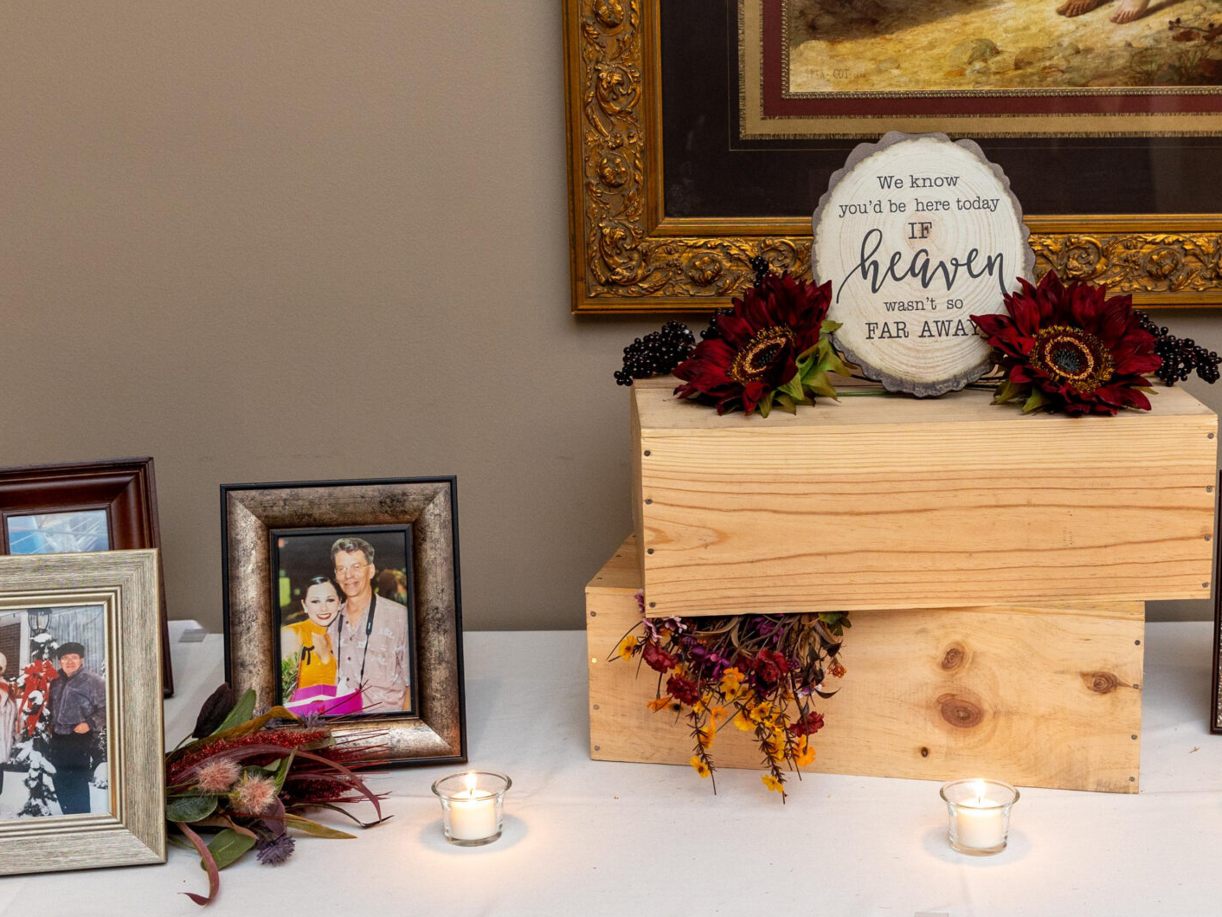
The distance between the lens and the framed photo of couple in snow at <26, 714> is 4 ft.
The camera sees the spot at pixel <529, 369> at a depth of 5 ft.
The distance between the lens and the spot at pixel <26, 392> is 5 ft.
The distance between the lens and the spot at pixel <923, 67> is 5 ft.
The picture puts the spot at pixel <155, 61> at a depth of 5 ft.
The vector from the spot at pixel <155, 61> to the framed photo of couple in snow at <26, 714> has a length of 2 ft.
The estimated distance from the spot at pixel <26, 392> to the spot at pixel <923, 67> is 3 ft.
